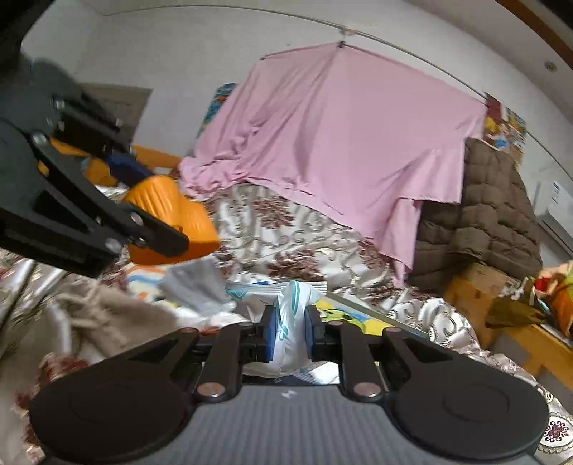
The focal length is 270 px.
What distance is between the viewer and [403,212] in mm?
906

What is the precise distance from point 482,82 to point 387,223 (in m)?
1.220

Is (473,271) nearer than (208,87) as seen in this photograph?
Yes

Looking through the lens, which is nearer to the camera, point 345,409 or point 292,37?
point 345,409

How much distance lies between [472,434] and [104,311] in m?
0.288

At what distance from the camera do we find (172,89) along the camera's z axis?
1.301m

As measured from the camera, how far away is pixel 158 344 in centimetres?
7.6

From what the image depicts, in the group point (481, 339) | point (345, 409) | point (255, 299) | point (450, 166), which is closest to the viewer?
point (345, 409)

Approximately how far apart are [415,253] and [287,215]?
0.473 metres

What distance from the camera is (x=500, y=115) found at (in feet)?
3.503

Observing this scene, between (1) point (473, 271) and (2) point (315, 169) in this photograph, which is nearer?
(1) point (473, 271)

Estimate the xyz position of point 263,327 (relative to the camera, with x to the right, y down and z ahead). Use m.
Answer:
(-0.011, 0.032, 0.105)

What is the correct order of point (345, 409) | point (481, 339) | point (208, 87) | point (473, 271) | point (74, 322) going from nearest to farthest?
point (345, 409) → point (74, 322) → point (481, 339) → point (473, 271) → point (208, 87)

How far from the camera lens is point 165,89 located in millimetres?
1305

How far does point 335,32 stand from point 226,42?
645 mm

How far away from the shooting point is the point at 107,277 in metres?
0.332

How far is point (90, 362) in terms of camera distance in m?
0.186

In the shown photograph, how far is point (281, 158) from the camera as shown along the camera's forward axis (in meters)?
1.208

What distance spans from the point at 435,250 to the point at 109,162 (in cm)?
94.1

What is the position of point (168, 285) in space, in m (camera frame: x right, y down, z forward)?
(-0.157, 0.047, 0.316)

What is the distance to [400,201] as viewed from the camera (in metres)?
0.924

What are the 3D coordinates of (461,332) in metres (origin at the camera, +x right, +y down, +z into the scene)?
(0.390, 0.192, 0.492)

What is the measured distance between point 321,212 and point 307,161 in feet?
1.079
